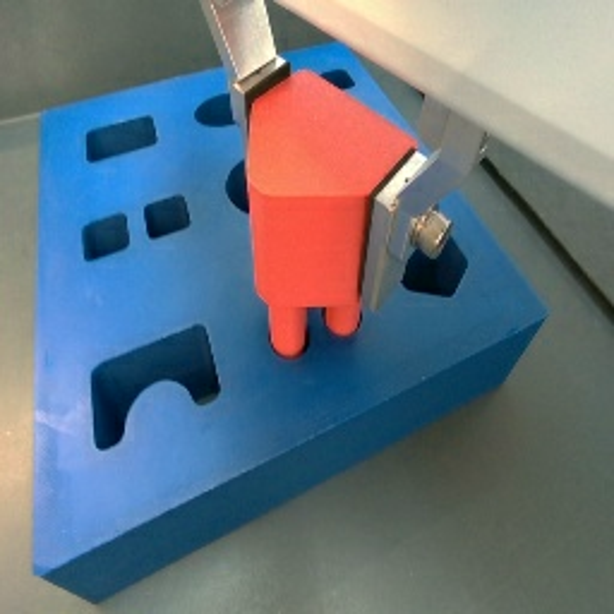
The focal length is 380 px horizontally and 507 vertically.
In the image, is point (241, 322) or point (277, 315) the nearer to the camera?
point (277, 315)

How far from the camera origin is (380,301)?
0.426ft

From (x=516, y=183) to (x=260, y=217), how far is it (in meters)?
0.268

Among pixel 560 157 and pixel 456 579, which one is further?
pixel 456 579

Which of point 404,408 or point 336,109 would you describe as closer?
point 336,109

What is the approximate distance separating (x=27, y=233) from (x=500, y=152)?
369 millimetres

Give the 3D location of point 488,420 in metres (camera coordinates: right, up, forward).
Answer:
(0.105, -0.048, 0.207)

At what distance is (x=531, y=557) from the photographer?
0.573ft

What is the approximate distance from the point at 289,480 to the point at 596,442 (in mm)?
170

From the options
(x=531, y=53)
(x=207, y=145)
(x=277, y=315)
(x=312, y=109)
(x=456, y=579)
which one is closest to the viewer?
(x=531, y=53)

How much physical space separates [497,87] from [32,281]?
0.277 meters

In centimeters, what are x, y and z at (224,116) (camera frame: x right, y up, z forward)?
(-5.7, 10.7, 27.8)

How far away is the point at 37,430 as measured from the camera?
0.146 metres

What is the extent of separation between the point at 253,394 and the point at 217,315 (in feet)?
0.118

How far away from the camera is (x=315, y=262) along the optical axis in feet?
0.400

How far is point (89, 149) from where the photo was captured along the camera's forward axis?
24.1 centimetres

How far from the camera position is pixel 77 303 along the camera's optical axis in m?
0.175

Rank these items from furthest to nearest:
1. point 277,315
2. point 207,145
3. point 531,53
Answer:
point 207,145
point 277,315
point 531,53

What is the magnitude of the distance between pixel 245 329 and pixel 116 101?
176 mm

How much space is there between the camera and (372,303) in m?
0.129

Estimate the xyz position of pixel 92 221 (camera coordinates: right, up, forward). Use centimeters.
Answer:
(-11.3, 3.5, 20.1)

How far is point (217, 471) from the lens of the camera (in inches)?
5.54

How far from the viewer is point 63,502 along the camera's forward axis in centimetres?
13.4
